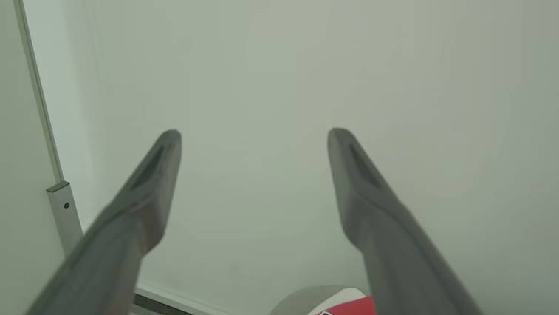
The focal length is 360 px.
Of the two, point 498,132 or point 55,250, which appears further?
point 55,250

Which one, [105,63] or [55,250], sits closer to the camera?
[105,63]

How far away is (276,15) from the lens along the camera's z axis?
1.729ft

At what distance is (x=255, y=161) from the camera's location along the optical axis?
0.611 metres

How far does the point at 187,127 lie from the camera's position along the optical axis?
2.096 ft

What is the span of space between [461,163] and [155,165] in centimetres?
49.4

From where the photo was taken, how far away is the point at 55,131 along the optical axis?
2.287ft

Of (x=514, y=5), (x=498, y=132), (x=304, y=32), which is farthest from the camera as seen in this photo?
(x=304, y=32)

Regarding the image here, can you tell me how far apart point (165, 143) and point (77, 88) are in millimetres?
724

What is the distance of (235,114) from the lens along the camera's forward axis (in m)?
0.599

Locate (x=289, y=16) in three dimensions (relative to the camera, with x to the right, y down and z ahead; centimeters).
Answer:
(1.6, -21.1, 52.2)

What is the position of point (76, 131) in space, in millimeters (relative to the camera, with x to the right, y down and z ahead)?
(-431, -55, 724)

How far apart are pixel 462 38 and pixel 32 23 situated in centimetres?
71.7

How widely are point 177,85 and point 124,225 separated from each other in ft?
1.921

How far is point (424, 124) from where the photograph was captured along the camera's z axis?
501mm

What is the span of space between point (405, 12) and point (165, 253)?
2.089ft

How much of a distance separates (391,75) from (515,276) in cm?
32.6

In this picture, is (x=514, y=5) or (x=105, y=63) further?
(x=105, y=63)

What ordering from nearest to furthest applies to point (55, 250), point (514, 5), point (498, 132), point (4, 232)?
point (514, 5)
point (498, 132)
point (4, 232)
point (55, 250)

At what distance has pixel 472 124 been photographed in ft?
1.577

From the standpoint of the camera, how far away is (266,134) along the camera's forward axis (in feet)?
1.932

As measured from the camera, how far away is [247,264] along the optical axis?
680 millimetres

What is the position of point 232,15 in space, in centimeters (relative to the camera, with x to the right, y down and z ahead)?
(-7.2, -22.6, 55.0)
